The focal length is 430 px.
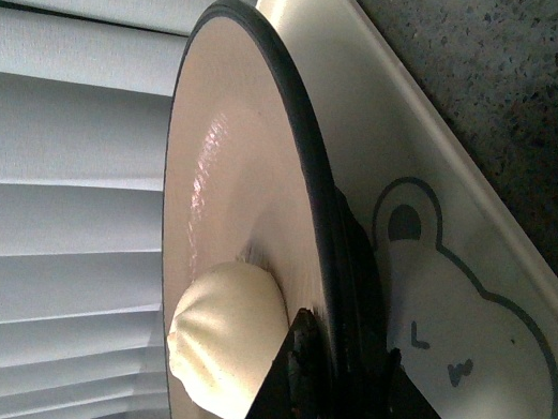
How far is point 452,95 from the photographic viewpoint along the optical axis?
12.9 centimetres

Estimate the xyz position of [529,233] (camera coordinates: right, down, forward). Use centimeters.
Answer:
(6.2, 0.6, 10.5)

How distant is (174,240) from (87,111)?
16.7 centimetres

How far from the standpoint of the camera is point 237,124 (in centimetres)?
17.6

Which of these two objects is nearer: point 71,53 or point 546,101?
point 546,101

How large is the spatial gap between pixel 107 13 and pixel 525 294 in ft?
0.922

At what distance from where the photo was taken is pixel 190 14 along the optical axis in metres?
0.286

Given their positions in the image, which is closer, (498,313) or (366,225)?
(498,313)

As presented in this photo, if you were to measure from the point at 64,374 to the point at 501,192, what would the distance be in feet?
2.762

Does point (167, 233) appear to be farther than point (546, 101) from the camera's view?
Yes

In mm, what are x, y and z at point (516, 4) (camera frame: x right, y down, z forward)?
(61, -53, 111)

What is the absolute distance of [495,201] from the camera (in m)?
0.106

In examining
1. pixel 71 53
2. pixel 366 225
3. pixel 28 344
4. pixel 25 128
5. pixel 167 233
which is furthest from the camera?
pixel 28 344

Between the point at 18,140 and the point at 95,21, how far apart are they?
4.86 inches

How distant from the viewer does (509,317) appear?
105 millimetres

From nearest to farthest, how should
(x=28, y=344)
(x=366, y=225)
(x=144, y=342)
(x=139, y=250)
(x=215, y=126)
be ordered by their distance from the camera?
(x=366, y=225) < (x=215, y=126) < (x=139, y=250) < (x=28, y=344) < (x=144, y=342)

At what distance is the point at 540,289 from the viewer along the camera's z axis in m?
0.095

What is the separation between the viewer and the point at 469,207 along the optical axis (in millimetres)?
118

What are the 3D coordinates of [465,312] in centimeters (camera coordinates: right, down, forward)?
(5.2, 2.9, 11.8)

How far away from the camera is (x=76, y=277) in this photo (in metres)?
0.550

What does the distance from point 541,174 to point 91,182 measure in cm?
35.8

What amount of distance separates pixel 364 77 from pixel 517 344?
0.353ft

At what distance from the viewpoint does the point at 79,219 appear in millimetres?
446
